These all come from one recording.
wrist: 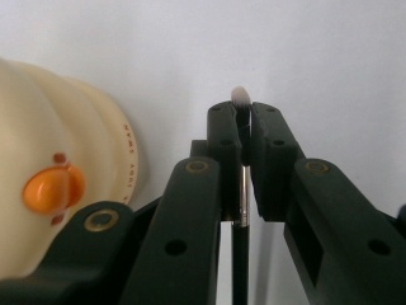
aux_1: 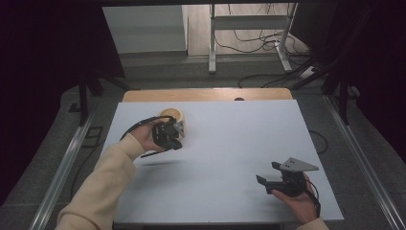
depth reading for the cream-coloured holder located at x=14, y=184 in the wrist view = 9.6 cm
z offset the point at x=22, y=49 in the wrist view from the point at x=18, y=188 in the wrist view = 10.4 cm
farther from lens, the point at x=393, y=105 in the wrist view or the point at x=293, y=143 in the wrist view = the point at x=393, y=105 in the wrist view
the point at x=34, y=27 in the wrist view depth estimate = 19.8 cm
